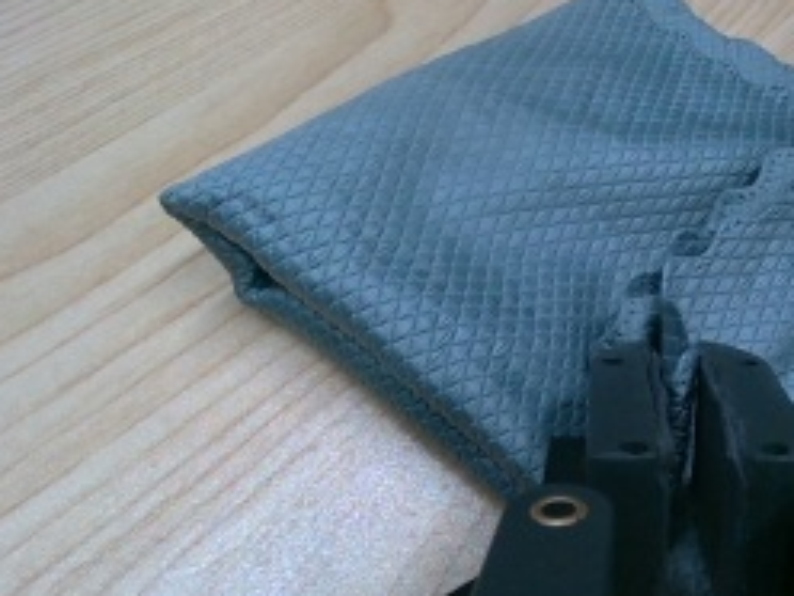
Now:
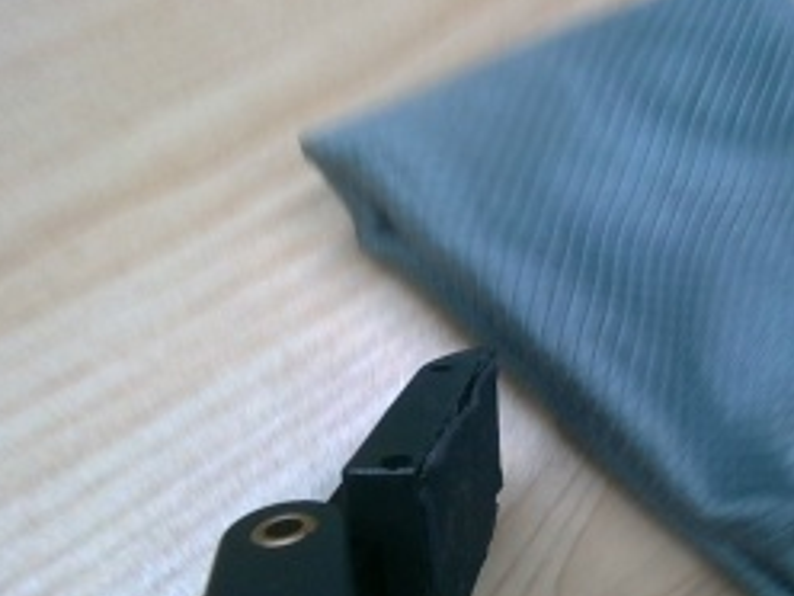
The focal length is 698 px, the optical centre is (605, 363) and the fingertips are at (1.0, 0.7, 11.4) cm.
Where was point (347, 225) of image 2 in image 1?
[225, 278]
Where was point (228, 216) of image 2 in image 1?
[100, 284]
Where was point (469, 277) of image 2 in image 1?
[344, 312]
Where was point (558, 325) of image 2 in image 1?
[444, 353]
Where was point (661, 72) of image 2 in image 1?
[547, 80]
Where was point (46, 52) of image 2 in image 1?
out of view
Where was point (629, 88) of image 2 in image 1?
[511, 100]
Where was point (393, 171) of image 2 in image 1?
[256, 214]
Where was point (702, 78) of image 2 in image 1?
[593, 82]
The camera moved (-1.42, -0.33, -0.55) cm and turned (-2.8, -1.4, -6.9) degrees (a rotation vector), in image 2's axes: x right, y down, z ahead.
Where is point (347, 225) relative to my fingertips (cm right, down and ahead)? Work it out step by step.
In image 1: (225, 278)
Lens distortion: small
Without the rotation = (225, 278) rotated by (2.8, 1.4, 6.9) degrees = (258, 201)
Disparity in x = 258 - 347 = -89 px
Pixels from centre = 258 - 605 = -347 px
Depth = (focal length * move right - pixels from centre * move ahead) / disparity = (698 * (-1.42) - (-347) * (-0.55)) / (-89) = (-991.16 - 190.85) / (-89) = -1182.01 / (-89) = 13.3 cm
Right of the camera = (x - centre x) * depth / focal length = (347 - 605) * 13.3 / 698 = -4.9 cm
Down from the camera = (y - centre y) * depth / focal length = (225 - 363) * 13.3 / 698 = -2.6 cm
Offset = (right, down, depth) - fingertips = (-4.9, -2.6, 13.3) - (1.0, 0.7, 11.4) = (-5.9, -3.3, 1.9) cm
If I closed now, would that point be between the fingertips? no
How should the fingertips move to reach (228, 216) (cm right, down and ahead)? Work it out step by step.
In image 1: (100, 284)
Lens distortion: small
Without the rotation = (100, 284) rotated by (2.8, 1.4, 6.9) degrees = (136, 192)
Disparity in x = 136 - 228 = -92 px
Pixels from centre = 136 - 605 = -469 px
Depth = (focal length * move right - pixels from centre * move ahead) / disparity = (698 * (-1.42) - (-469) * (-0.55)) / (-92) = (-991.16 - 257.95) / (-92) = -1249.11 / (-92) = 13.6 cm
Right of the camera = (x - centre x) * depth / focal length = (228 - 605) * 13.6 / 698 = -7.3 cm
Down from the camera = (y - centre y) * depth / focal length = (216 - 363) * 13.6 / 698 = -2.9 cm
Offset = (right, down, depth) - fingertips = (-7.3, -2.9, 13.6) - (1.0, 0.7, 11.4) = (-8.3, -3.6, 2.2) cm
If I closed now, would that point be between the fingertips? no
